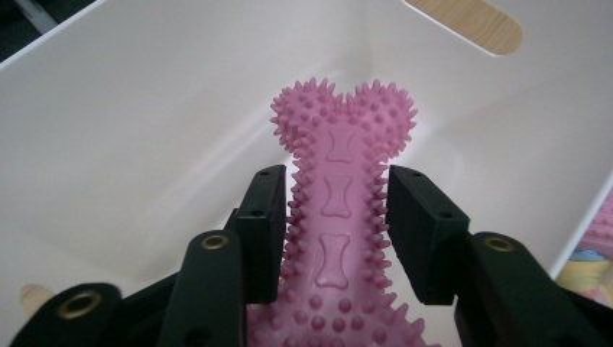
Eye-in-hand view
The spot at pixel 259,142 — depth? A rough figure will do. 0.26 metres.
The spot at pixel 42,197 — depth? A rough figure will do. 0.15 metres.
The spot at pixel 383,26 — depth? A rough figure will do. 0.23 metres.
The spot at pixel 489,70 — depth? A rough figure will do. 0.19 metres.
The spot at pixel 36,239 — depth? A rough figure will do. 0.15 metres.
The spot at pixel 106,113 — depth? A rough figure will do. 0.16 metres.
